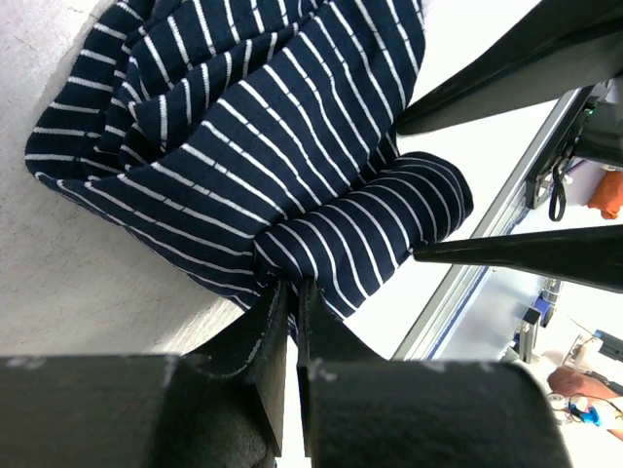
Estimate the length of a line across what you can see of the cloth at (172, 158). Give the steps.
Real size ≈ 13.6 cm
Edges: (25, 158), (437, 158)
Size in pixels = 437 - 25 = 412 px
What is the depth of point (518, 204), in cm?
40.1
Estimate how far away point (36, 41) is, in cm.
8.1
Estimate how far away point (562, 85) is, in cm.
12.5
